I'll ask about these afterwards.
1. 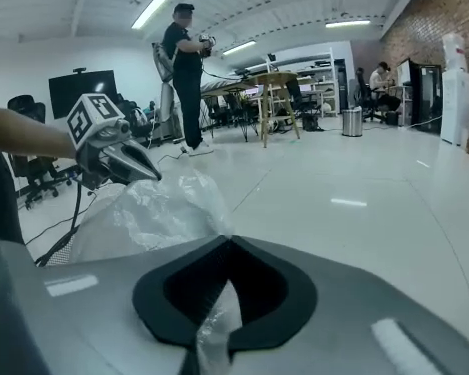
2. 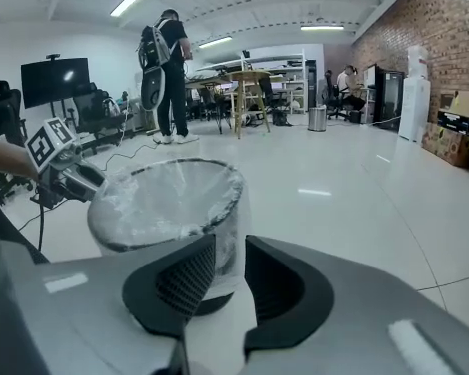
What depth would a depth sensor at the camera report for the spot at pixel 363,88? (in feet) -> Roughly 7.1 feet.
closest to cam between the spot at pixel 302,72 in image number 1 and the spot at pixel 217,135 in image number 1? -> The spot at pixel 217,135 in image number 1, it seems.
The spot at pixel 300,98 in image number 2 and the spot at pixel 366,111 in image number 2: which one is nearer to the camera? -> Looks like the spot at pixel 366,111 in image number 2.
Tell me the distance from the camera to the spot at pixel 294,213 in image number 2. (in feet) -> I'd estimate 1.7 feet.
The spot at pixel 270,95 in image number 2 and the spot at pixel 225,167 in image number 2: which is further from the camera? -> The spot at pixel 270,95 in image number 2 is more distant.
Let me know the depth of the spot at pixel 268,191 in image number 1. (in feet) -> I'd estimate 2.3 feet.
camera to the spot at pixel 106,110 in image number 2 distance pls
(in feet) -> I'd say 6.3 feet.
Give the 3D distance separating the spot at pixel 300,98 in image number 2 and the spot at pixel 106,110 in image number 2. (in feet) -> 16.2 feet
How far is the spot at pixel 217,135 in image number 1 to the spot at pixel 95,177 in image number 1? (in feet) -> Roughly 8.9 feet.
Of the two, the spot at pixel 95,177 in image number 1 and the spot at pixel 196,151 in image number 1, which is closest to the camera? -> Looks like the spot at pixel 95,177 in image number 1.
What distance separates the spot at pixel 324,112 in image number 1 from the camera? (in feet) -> Its depth is about 11.6 feet.
